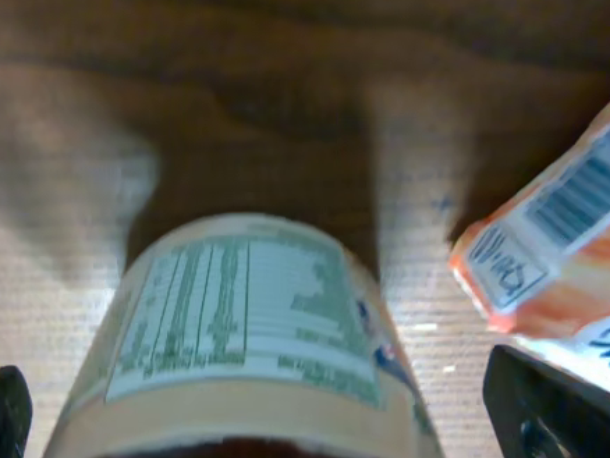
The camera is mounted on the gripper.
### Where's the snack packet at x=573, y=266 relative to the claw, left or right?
Right.

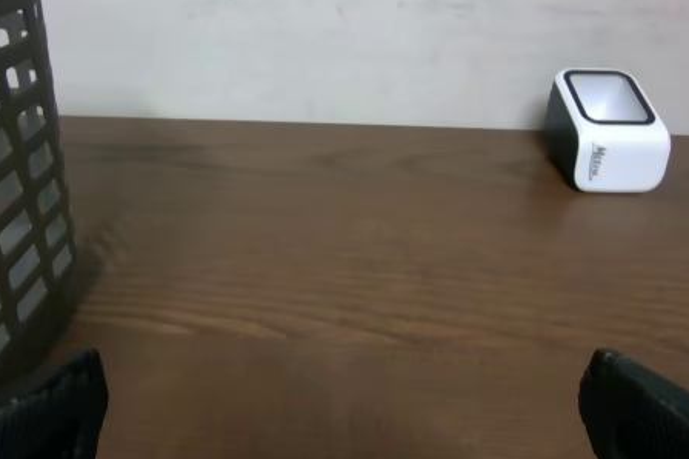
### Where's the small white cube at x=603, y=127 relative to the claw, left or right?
Right.

